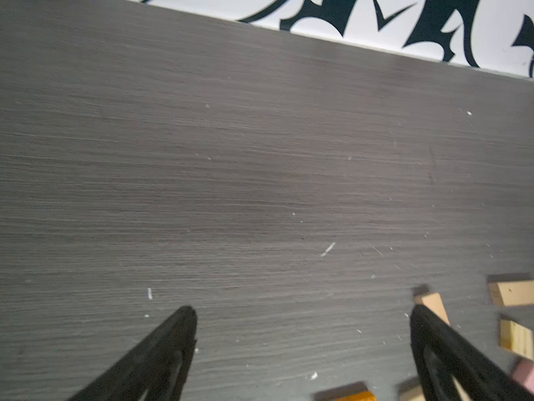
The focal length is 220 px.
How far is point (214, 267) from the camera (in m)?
0.238
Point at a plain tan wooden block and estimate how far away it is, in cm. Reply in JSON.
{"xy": [516, 336], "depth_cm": 26.5}
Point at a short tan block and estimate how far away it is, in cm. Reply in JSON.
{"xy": [431, 297], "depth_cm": 26.0}
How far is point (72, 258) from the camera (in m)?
0.216
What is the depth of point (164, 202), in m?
0.251
